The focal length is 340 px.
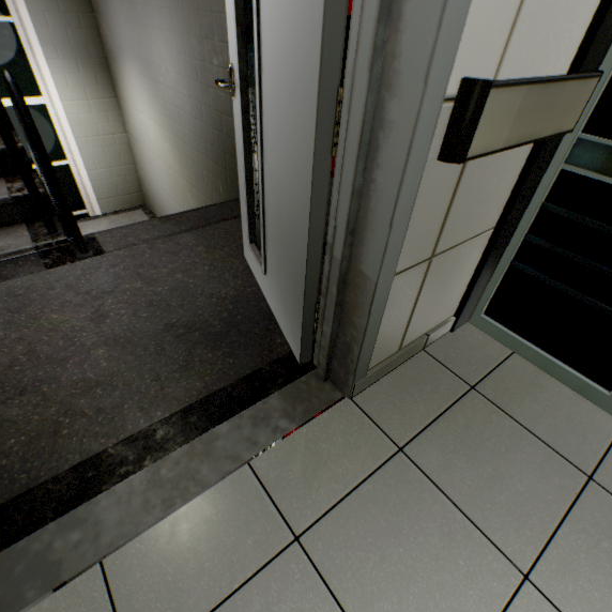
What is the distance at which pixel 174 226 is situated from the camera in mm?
2523

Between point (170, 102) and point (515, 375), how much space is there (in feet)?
13.9

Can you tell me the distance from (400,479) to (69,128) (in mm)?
6569

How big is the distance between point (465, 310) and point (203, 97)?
3.00 m

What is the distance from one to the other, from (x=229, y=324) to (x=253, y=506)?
2.93ft

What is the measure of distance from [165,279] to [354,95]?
1.56m

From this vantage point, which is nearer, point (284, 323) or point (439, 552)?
point (439, 552)

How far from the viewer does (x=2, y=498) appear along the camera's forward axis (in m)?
1.11

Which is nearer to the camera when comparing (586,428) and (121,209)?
(586,428)

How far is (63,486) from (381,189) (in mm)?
1394

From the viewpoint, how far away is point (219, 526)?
108 centimetres

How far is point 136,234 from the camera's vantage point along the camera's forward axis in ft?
7.88

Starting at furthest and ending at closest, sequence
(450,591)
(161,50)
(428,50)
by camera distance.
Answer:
(161,50), (450,591), (428,50)

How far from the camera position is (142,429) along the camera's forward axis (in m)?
1.32

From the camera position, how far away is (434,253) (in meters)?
1.24

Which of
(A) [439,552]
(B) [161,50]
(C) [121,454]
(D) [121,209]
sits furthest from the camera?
(D) [121,209]

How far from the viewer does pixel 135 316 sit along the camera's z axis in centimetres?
179

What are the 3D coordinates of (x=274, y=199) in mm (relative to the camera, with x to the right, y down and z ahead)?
(-128, -433, 1412)

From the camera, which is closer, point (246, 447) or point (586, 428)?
point (246, 447)

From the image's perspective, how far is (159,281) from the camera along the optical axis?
202 centimetres

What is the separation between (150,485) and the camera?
3.82 feet

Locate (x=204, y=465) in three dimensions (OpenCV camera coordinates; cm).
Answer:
(-37, 58, 122)

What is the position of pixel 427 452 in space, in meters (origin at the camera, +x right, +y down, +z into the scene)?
(0.47, 0.57, 1.31)
